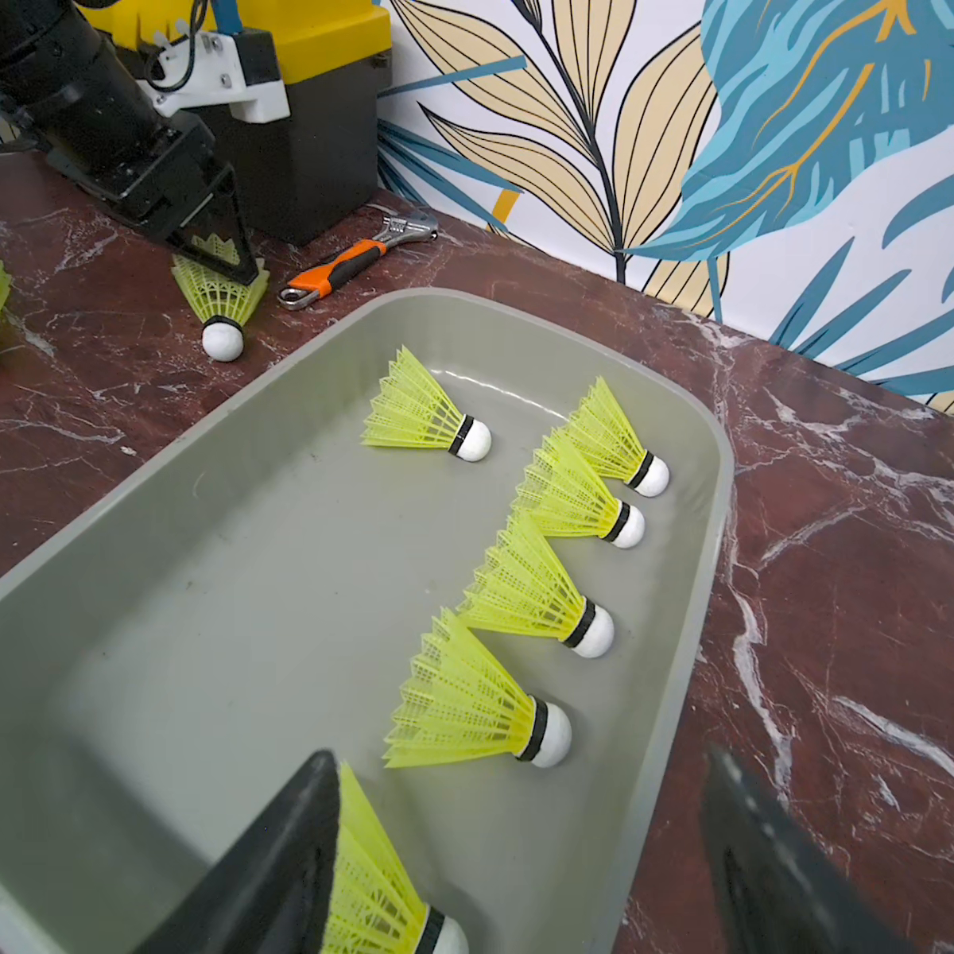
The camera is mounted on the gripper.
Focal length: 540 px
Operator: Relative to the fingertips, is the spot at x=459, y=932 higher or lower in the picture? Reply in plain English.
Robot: The spot at x=459, y=932 is lower in the picture.
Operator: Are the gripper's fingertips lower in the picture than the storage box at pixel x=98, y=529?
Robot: Yes.
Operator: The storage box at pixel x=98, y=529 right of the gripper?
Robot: No
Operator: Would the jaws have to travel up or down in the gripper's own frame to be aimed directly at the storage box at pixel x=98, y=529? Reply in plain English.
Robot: Shift down.
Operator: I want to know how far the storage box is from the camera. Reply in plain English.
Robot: 9.3 inches, roughly.
